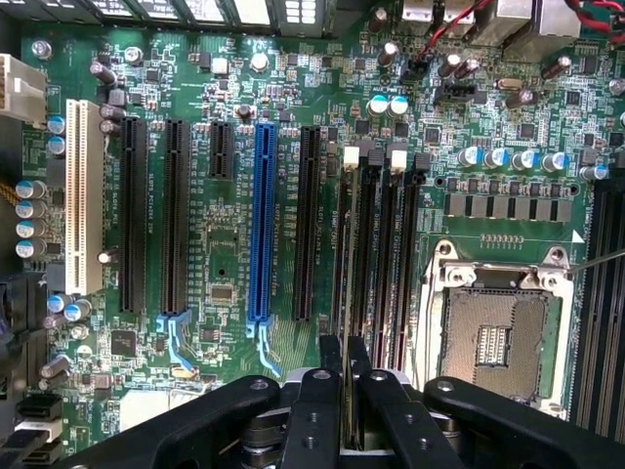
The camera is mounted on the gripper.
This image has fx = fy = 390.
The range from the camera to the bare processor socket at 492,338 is 7.4 inches.
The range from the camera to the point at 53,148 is 6.8 inches.
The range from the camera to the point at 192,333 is 7.4 inches.
